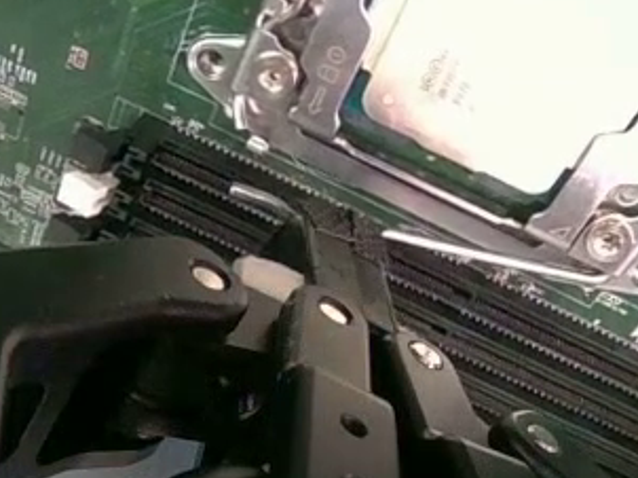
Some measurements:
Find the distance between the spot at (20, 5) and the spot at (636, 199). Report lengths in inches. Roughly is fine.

5

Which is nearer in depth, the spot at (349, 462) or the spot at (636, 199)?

spot at (349, 462)

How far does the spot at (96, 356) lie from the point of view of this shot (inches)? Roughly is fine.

4

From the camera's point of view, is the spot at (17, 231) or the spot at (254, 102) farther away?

spot at (17, 231)

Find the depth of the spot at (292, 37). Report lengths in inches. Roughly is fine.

6

